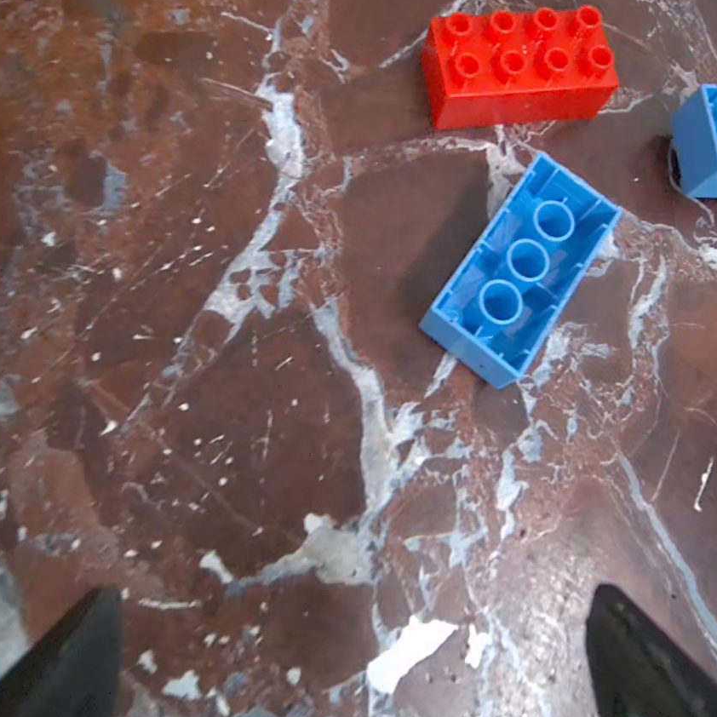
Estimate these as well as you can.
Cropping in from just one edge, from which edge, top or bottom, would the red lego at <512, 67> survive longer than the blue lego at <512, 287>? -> Bottom.
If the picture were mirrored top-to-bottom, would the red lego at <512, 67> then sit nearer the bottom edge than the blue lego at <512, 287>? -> Yes.
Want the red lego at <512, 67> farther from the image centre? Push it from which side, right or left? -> Left.
